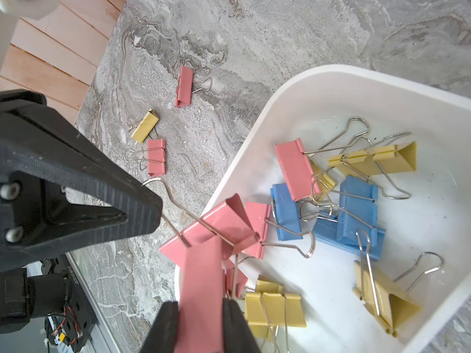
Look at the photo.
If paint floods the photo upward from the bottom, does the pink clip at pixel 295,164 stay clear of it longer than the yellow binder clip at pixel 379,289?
Yes
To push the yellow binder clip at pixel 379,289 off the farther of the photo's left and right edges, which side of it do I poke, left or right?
Right
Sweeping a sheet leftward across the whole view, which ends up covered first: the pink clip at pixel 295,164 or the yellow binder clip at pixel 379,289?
The yellow binder clip
